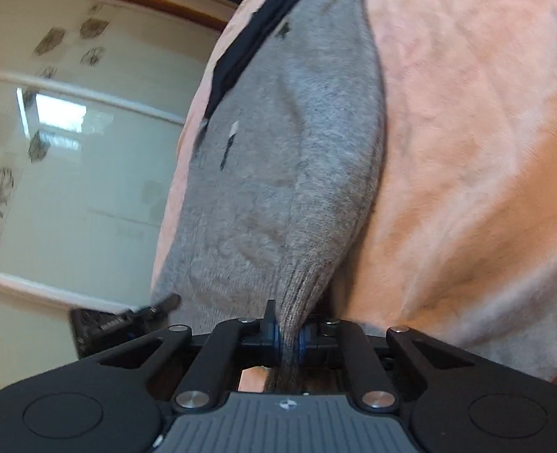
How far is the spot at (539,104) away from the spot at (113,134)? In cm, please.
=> Around 123.6 cm, point to point.
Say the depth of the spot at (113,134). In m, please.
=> Approximately 1.041 m.
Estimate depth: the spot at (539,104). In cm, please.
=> 7.5 cm or so.
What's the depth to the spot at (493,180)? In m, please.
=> About 0.092 m.
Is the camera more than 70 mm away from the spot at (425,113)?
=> yes
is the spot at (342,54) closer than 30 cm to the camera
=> yes
